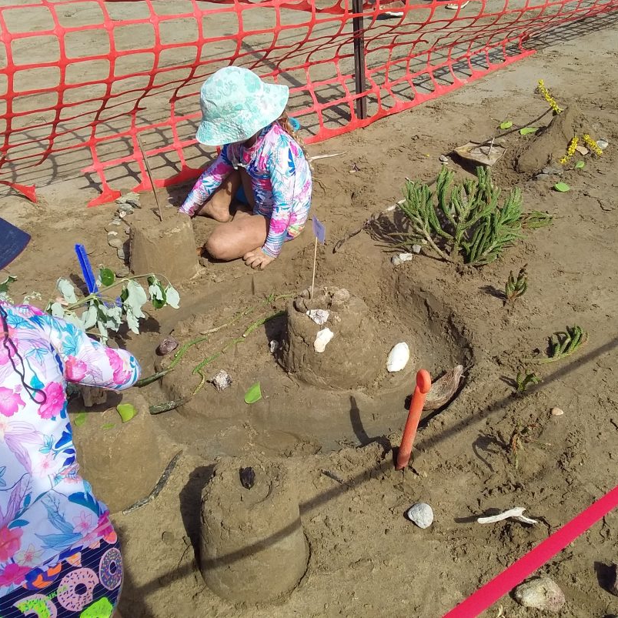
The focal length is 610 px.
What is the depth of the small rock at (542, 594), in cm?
191.3
